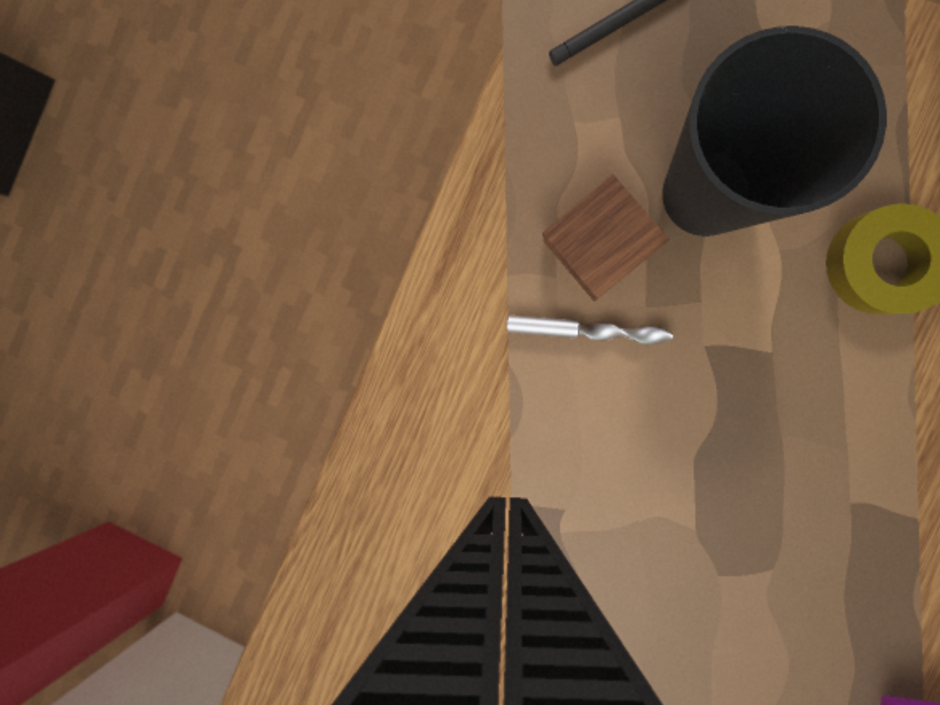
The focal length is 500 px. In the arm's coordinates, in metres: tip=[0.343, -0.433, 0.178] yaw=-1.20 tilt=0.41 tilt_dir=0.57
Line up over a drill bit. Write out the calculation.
Drill bit: pixel (586, 330)
Where the gripper would land: (535, 404)
Error right in the image ≈ 0.031 m
Error up in the image ≈ 0.049 m
Image right, in the arm's axes = (cos(yaw), sin(yaw)) = (cos(-1.20), sin(-1.20)) = (0.362, -0.932)
Image up, in the arm's axes = (-sin(yaw), cos(yaw)) = (0.932, 0.362)
Move = error right · image right + error up · image up = 0.031 · (0.362, -0.932) + 0.049 · (0.932, 0.362) = (0.057, -0.011) m
New position = tip + move = (0.343, -0.433) + (0.057, -0.011) = (0.400, -0.444) m
Distance to move = √(0.057² + (-0.011)²) = 0.058 m
Lined up before the move (within 0.02 m)? 0.058 ≥ 0.02, so no
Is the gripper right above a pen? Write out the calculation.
Pen: pixel (623, 15)
Where the gripper would land: (535, 404)
Error right in the image ≈ 0.048 m
Error up in the image ≈ 0.247 m
Image right, in the arm's axes = (cos(yaw), sin(yaw)) = (cos(-1.20), sin(-1.20)) = (0.362, -0.932)
Image up, in the arm's axes = (-sin(yaw), cos(yaw)) = (0.932, 0.362)
Move = error right · image right + error up · image up = 0.048 · (0.362, -0.932) + 0.247 · (0.932, 0.362) = (0.248, 0.045) m
New position = tip + move = (0.343, -0.433) + (0.248, 0.045) = (0.591, -0.388) m
Distance to move = √(0.248² + 0.045²) = 0.252 m
Lined up (within 0.02 m)? 0.252 ≥ 0.02, so no
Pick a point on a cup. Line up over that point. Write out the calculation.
Cup: pixel (775, 132)
Where the gripper would land: (535, 404)
Error right in the image ≈ 0.125 m
Error up in the image ≈ 0.158 m
Image right, in the arm's axes = (cos(yaw), sin(yaw)) = (cos(-1.20), sin(-1.20)) = (0.362, -0.932)
Image up, in the arm's axes = (-sin(yaw), cos(yaw)) = (0.932, 0.362)
Move = error right · image right + error up · image up = 0.125 · (0.362, -0.932) + 0.158 · (0.932, 0.362) = (0.193, -0.059) m
New position = tip + move = (0.343, -0.433) + (0.193, -0.059) = (0.536, -0.492) m
Distance to move = √(0.193² + (-0.059)²) = 0.202 m
Lined up before the move (within 0.02 m)? 0.202 ≥ 0.02, so no
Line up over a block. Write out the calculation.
Block: pixel (604, 237)
Where the gripper would land: (535, 404)
Error right in the image ≈ 0.038 m
Error up in the image ≈ 0.103 m
Image right, in the arm's axes = (cos(yaw), sin(yaw)) = (cos(-1.20), sin(-1.20)) = (0.362, -0.932)
Image up, in the arm's axes = (-sin(yaw), cos(yaw)) = (0.932, 0.362)
Move = error right · image right + error up · image up = 0.038 · (0.362, -0.932) + 0.103 · (0.932, 0.362) = (0.110, 0.002) m
New position = tip + move = (0.343, -0.433) + (0.110, 0.002) = (0.453, -0.431) m
Distance to move = √(0.110² + 0.002²) = 0.110 m
Lined up before the move (within 0.02 m)? 0.110 ≥ 0.02, so no
